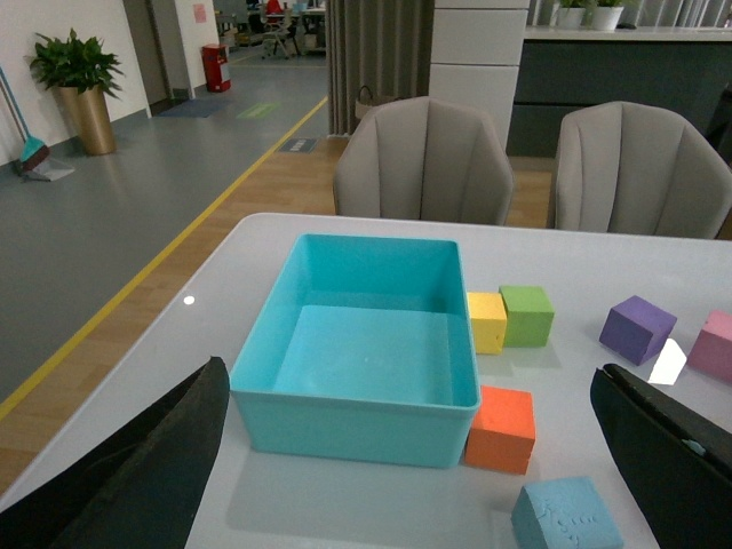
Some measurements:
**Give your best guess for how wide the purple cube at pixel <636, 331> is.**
Probably around 7.5 cm.

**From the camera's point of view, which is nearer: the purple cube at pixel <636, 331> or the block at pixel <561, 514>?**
The block is the nearer one.

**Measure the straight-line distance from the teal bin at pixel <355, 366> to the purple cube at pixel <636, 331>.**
roughly 36.0 cm

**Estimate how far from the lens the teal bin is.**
It's roughly 58.8 cm from the lens.

